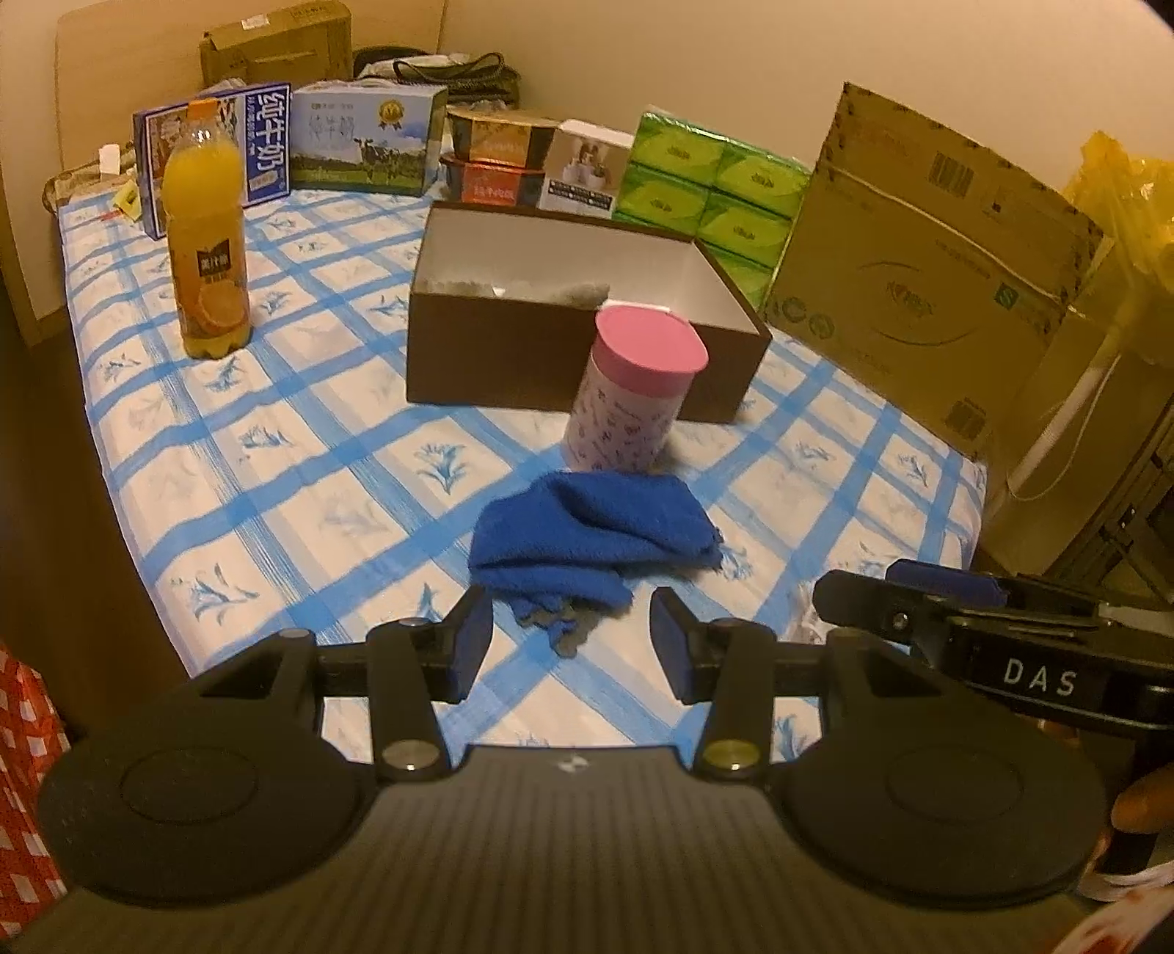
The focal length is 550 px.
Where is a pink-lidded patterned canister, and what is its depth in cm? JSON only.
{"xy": [646, 359], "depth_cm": 39.1}
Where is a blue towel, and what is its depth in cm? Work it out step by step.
Pixel: (552, 544)
Edge pixels: (552, 472), (622, 608)
Apparent size = √((622 − 552)² + (608 − 472)²) = 153 px
Real size ≈ 10.9 cm
Distance = focal length × real size / apparent size = 550 × 10.9 / 153 = 39.2 cm
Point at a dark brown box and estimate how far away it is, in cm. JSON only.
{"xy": [503, 349], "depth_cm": 46.8}
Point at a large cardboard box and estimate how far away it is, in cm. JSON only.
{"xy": [935, 269], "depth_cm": 56.3}
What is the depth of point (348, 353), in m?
0.530
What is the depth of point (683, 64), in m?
1.100
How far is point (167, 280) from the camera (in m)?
0.569
